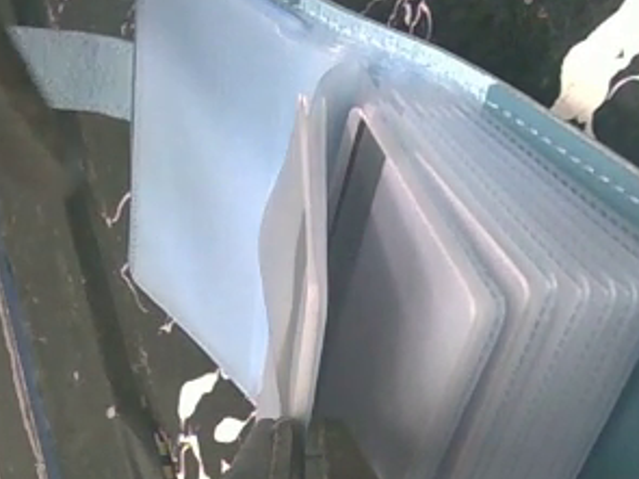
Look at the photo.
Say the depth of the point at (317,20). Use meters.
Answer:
0.174 meters
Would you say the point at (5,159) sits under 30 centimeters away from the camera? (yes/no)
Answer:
yes
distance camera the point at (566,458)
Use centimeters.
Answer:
13.4 centimeters
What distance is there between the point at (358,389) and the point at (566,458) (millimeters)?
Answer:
32 millimeters
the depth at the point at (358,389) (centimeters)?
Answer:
14.0 centimeters
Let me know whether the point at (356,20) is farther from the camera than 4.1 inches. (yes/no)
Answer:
yes
